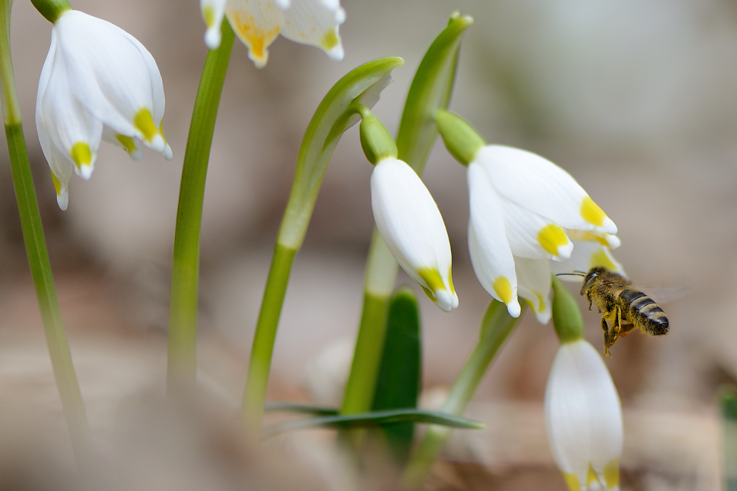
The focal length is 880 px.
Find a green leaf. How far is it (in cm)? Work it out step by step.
Location: (372, 422)
Opposite edges: (263, 431), (479, 422)
Apparent span = √((479 − 263)² + (431 − 422)²) = 216 px
Actual span ≈ 2.9 cm
Distance from the camera = focal length × actual span ÷ apparent span = 880 × 2.9 ÷ 216 = 11.8 cm
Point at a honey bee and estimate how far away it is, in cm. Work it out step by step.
Location: (621, 306)
Opposite edges: (584, 276), (664, 334)
Apparent span = √((664 − 584)² + (334 − 276)²) = 99 px
Actual span ≈ 1.4 cm
Distance from the camera = focal length × actual span ÷ apparent span = 880 × 1.4 ÷ 99 = 12.4 cm
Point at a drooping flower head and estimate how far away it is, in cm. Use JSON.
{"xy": [92, 89], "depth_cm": 9.8}
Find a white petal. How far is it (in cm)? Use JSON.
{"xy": [584, 418], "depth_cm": 11.5}
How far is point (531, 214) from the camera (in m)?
0.105
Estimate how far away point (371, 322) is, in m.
0.128
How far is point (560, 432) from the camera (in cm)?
11.6
